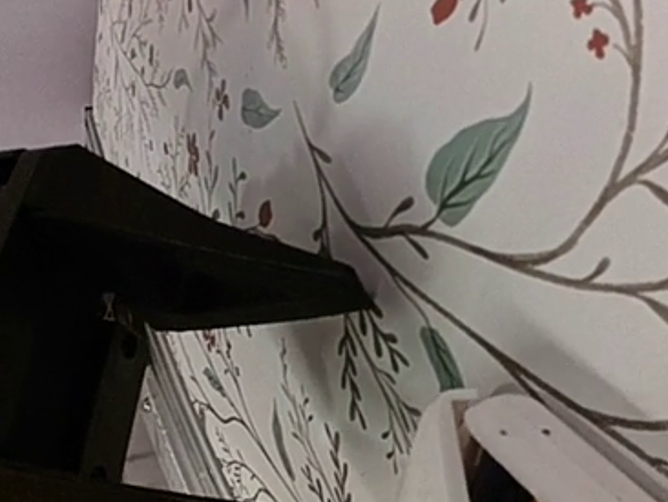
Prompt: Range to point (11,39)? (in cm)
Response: 53.5

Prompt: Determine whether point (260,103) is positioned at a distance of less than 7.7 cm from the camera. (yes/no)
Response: No.

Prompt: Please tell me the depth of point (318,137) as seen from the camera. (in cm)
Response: 15.5

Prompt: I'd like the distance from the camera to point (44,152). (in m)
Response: 0.140

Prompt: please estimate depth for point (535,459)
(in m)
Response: 0.080

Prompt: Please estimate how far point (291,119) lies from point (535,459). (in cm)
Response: 11.6

